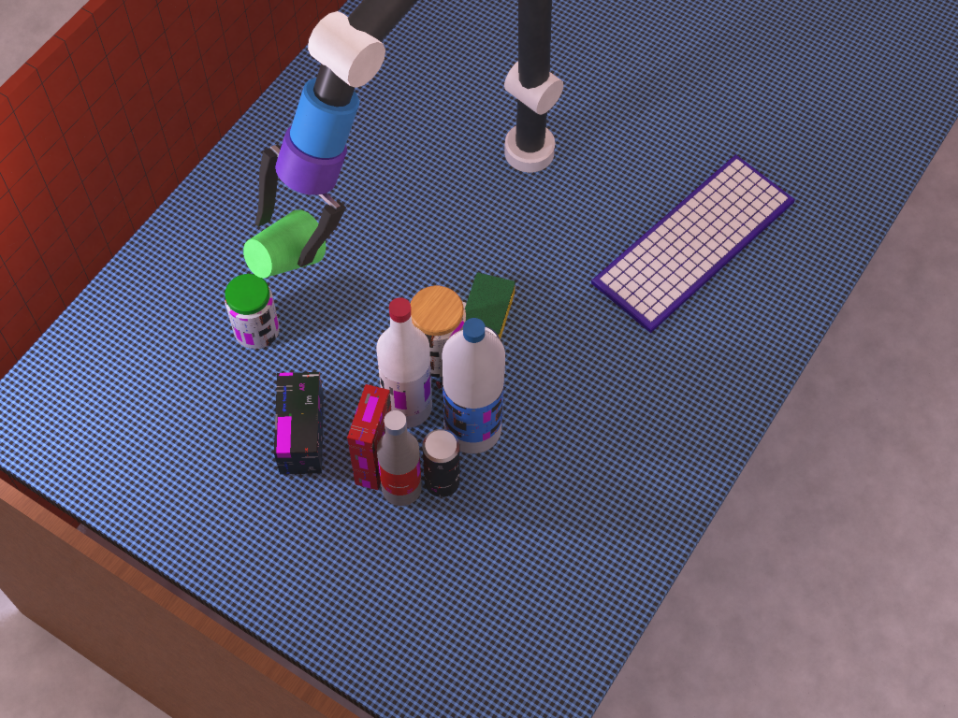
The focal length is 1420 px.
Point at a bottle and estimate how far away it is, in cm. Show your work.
Position in the image: (399, 461)
Edges: (378, 459), (419, 456)
Size in pixels = √((419 − 378)² + (459 − 456)²) = 41 px
Physical size ≈ 5.8 cm
Depth = focal length × physical size ÷ size in pixels = 1420 × 5.8 ÷ 41 = 200.9 cm
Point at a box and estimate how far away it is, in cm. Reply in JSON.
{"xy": [368, 435], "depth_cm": 199.1}
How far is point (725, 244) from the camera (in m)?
2.326
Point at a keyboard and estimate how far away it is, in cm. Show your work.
Position in the image: (692, 243)
Edges: (668, 214), (719, 270)
Size in pixels = √((719 − 668)² + (270 − 214)²) = 76 px
Physical size ≈ 13.0 cm
Depth = focal length × physical size ÷ size in pixels = 1420 × 13.0 ÷ 76 = 242.9 cm
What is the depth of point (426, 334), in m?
2.113
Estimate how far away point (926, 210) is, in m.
3.166
